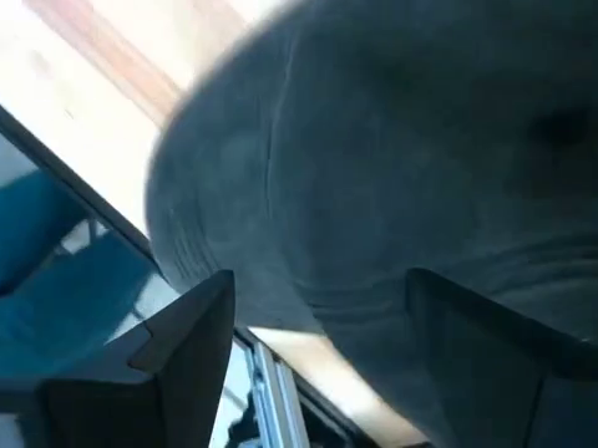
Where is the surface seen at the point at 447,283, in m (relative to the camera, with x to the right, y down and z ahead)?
(0.038, 0.015, 0.103)

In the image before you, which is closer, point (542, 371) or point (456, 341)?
point (542, 371)

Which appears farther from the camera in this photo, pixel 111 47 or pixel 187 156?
pixel 111 47

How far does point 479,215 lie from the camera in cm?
11.5

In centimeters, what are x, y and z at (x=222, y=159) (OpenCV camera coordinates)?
(-2.7, -2.2, 14.1)

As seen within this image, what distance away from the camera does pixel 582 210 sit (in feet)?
0.359

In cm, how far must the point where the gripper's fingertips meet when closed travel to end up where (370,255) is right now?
2.0

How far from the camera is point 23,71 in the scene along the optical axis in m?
0.198

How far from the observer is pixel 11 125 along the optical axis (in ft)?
0.730

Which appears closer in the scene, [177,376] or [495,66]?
[177,376]

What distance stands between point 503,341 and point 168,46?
0.156 metres

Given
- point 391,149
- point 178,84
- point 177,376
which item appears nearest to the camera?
point 177,376

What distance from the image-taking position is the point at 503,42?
10.4cm

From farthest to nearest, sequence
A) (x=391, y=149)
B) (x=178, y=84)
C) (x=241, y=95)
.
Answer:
(x=178, y=84) → (x=241, y=95) → (x=391, y=149)

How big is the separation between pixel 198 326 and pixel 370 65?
0.272ft

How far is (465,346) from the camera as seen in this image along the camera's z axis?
3.42 inches

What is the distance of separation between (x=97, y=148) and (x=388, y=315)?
0.170m

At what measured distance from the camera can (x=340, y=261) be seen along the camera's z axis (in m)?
0.123

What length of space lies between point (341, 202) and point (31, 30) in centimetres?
17.1

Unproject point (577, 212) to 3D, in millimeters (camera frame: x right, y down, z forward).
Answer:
(75, -3, 110)

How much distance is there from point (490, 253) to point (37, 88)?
21.9 cm

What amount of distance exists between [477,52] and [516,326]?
0.232 ft

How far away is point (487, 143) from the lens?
0.368ft

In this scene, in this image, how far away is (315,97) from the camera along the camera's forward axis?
0.117 meters

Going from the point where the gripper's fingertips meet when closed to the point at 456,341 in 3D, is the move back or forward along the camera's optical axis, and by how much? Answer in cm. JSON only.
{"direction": "back", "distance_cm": 1.9}

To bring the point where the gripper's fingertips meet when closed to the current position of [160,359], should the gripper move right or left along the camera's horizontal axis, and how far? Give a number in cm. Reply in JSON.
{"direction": "left", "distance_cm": 2.9}

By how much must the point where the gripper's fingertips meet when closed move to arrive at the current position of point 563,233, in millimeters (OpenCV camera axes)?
(63, -16, 1)
